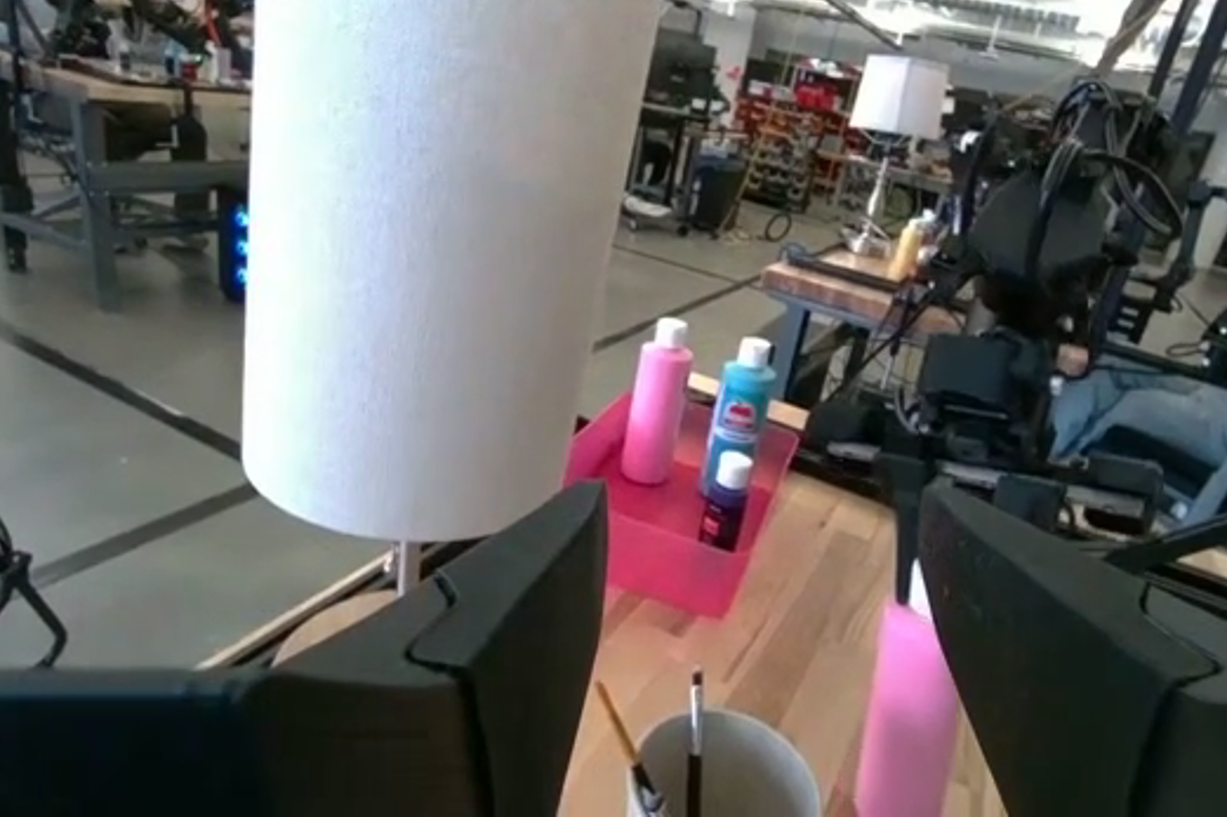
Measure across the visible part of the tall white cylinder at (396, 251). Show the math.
Physical size ≈ 14.2 cm
Edges: (253, 247), (606, 258)
Size in pixels = √((606 − 253)² + (258 − 247)²) = 353 px
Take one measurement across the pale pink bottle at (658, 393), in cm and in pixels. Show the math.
Physical size ≈ 16.3 cm
Edges: (641, 480), (674, 319)
Size in pixels = √((674 − 641)² + (480 − 319)²) = 164 px
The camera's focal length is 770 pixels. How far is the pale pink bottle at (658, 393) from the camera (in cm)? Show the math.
Distance = focal length × physical size ÷ size in pixels = 770 × 16.3 ÷ 164 = 76.5 cm
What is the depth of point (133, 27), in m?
3.13
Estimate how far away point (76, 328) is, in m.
2.85
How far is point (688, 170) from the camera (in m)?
5.19
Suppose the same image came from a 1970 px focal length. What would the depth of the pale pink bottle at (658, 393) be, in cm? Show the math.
Distance = focal length × physical size ÷ size in pixels = 1970 × 16.3 ÷ 164 = 195.8 cm
